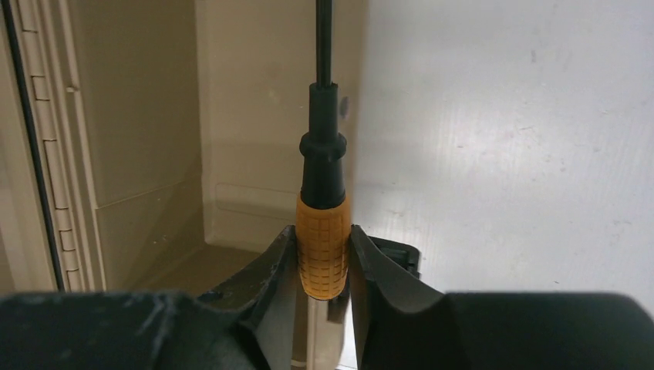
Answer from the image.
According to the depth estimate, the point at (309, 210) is 12.2 cm from the camera.
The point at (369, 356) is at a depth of 7.2 cm.
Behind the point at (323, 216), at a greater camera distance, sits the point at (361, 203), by 27.0 cm.
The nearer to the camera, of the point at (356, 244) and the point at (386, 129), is the point at (356, 244).
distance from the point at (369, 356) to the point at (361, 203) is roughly 32.2 cm
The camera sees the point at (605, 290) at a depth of 35.0 cm.
